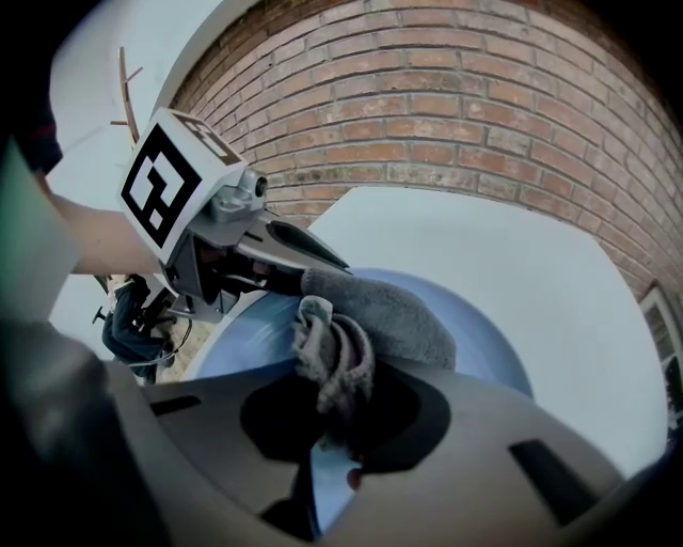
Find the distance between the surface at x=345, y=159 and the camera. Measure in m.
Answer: 0.419 metres.
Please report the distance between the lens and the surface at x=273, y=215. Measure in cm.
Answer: It's 14.5 centimetres away.
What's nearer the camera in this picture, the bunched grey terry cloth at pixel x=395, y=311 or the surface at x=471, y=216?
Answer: The nearer one is the bunched grey terry cloth at pixel x=395, y=311.
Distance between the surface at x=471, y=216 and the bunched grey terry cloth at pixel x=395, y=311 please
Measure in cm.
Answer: Close to 31.9 centimetres.
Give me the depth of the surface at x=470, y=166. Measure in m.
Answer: I'd say 0.302 metres.
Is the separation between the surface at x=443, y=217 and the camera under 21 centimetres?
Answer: nope
